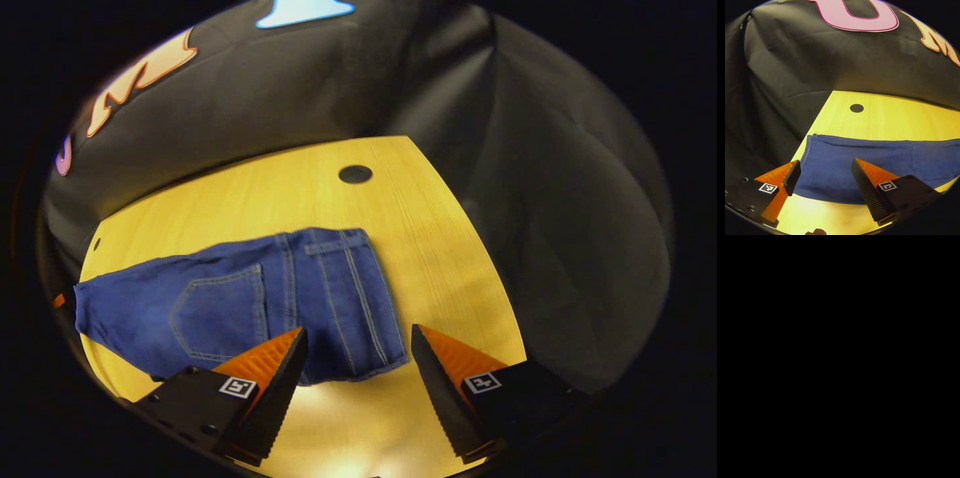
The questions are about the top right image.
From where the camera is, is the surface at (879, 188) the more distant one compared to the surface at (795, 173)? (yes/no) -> no
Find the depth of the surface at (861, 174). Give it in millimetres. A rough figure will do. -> approx. 106mm
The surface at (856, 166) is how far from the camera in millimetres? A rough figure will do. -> approx. 124mm
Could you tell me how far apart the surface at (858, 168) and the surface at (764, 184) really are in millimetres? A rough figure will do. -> approx. 108mm
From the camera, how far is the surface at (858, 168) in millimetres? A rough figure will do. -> approx. 118mm
